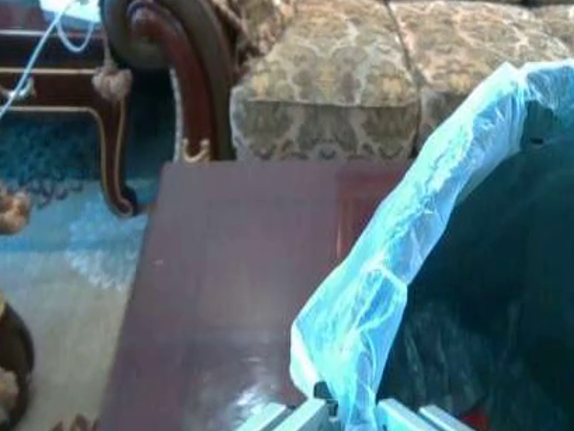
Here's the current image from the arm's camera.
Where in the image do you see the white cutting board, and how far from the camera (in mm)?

Not in frame

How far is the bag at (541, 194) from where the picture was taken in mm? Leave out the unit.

242

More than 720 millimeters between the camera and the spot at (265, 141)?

Yes

